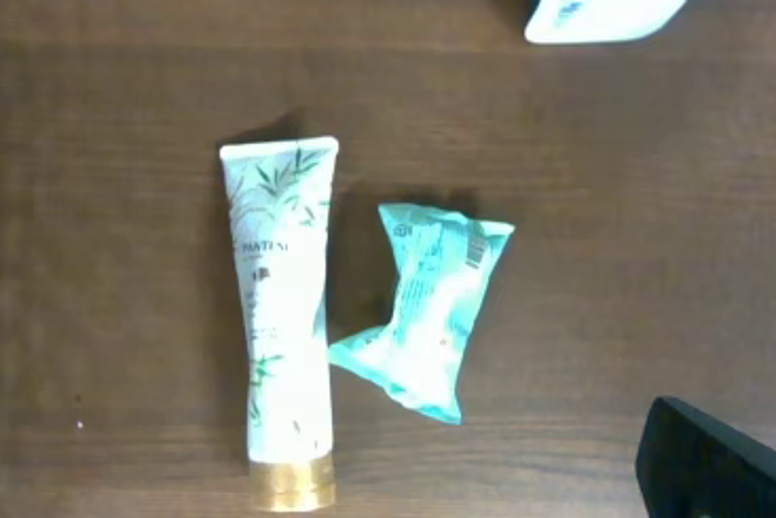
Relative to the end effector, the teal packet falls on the right.
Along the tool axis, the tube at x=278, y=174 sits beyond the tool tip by 31cm.
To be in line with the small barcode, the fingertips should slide 10cm to the right.
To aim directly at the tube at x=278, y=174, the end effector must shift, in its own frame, down.
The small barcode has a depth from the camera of 40cm.
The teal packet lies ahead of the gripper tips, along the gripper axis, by 23cm.
